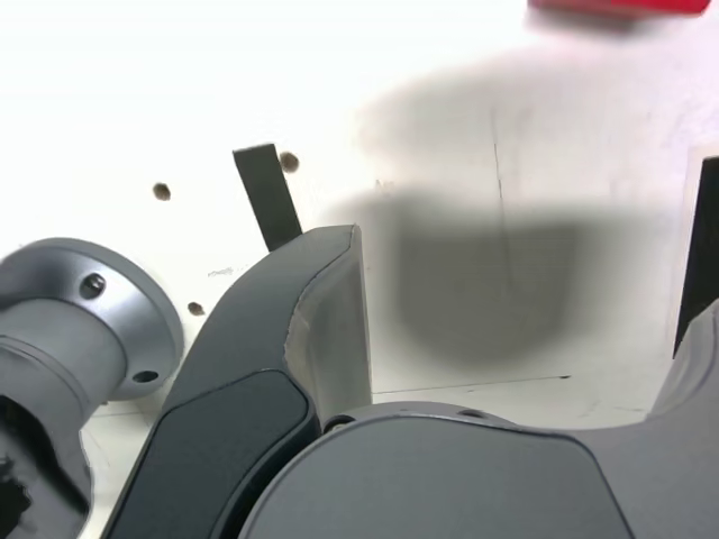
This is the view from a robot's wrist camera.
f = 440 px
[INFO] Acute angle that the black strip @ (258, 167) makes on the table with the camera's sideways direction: 76 degrees
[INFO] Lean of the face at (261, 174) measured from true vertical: 90 degrees
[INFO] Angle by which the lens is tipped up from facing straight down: 30 degrees
